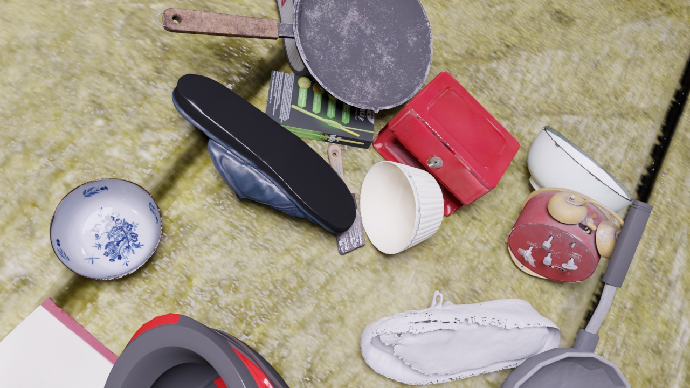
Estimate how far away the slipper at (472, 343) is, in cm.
60.3
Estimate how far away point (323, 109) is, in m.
0.670
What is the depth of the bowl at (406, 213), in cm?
62.5
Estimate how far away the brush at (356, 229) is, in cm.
65.6
